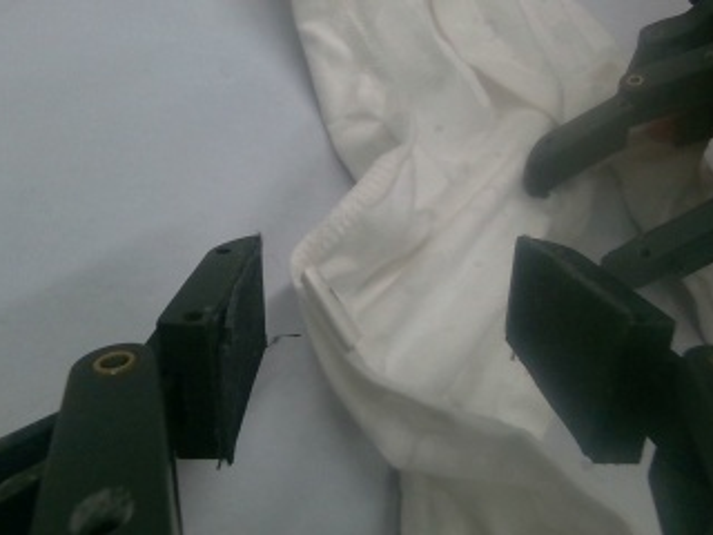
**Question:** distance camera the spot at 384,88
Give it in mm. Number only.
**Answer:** 181

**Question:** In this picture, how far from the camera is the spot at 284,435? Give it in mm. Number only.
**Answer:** 121

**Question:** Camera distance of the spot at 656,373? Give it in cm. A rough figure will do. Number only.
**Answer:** 7

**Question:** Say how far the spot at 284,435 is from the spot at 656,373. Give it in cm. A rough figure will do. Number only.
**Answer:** 8

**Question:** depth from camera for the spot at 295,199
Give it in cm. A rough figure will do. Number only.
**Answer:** 15

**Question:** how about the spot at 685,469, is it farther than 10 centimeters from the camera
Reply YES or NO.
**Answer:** NO

